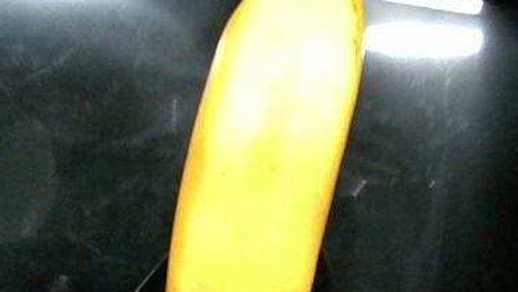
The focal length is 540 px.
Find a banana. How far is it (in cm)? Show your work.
Location: (277, 107)
Edges: (185, 167), (331, 196)
Size in the image = sqrt((331 - 185)^2 + (196 - 167)^2) = 149 px
True size: about 3.3 cm
Depth = focal length * true size / size in the image = 540 * 3.3 / 149 = 12.0 cm
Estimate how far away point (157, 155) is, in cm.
16.3
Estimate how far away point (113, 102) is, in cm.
16.2
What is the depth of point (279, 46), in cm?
11.5
